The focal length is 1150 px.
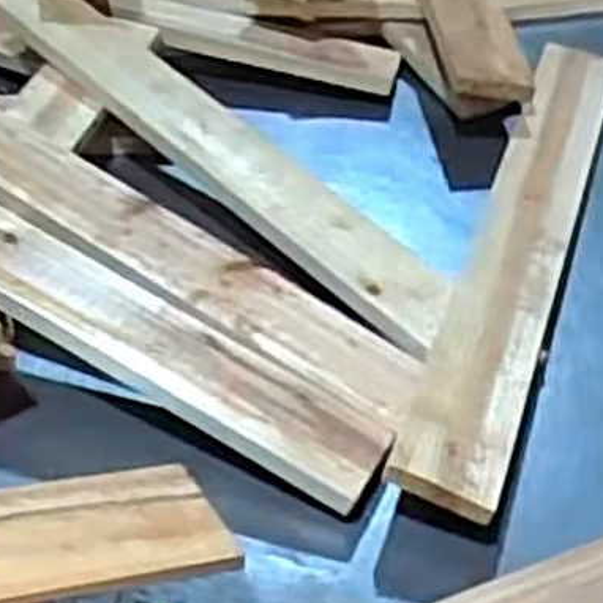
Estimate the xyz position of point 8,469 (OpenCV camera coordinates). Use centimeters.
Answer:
(-16.7, 9.6, 64.2)

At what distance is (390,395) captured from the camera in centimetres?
67.3

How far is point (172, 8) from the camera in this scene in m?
0.952

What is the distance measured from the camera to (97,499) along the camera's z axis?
0.548m

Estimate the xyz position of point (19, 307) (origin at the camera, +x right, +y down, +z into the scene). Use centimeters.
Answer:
(-16.1, 0.3, 64.4)

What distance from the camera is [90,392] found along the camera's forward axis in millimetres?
686

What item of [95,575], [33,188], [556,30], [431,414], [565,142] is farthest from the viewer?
[556,30]

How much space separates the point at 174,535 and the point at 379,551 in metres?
0.127

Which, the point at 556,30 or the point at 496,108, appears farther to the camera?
the point at 556,30

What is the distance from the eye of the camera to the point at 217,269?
2.323ft

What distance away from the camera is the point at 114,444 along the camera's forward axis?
66.7 cm

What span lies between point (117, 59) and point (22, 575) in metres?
0.455

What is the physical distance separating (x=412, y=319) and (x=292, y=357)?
8.9 centimetres

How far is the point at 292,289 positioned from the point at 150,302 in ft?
0.307

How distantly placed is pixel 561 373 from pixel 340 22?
1.273ft

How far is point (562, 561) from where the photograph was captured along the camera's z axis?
1.930ft

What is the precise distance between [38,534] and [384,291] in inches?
11.53

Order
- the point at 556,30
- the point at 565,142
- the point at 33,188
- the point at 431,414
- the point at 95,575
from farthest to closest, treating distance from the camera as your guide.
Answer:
1. the point at 556,30
2. the point at 565,142
3. the point at 33,188
4. the point at 431,414
5. the point at 95,575

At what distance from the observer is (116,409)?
2.226ft

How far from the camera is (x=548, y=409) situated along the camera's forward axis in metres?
0.699

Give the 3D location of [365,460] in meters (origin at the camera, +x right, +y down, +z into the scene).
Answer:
(0.035, 0.087, 0.633)

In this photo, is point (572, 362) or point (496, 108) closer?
point (572, 362)

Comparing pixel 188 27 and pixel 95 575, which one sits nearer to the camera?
pixel 95 575
